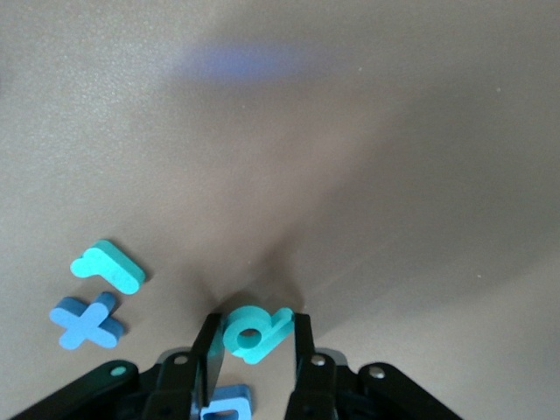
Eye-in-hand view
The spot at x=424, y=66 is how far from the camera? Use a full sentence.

The depth of the spot at x=424, y=66 is 124 millimeters.

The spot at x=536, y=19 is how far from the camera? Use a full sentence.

The depth of the spot at x=536, y=19 is 121 millimeters.

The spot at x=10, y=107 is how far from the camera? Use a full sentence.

The depth of the spot at x=10, y=107 is 118 millimeters.

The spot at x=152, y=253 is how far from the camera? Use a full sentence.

The depth of the spot at x=152, y=253 is 142 millimeters.

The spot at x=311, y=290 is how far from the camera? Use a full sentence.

The depth of the spot at x=311, y=290 is 155 millimeters.

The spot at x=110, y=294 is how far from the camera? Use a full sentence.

The depth of the spot at x=110, y=294 is 148 millimeters.

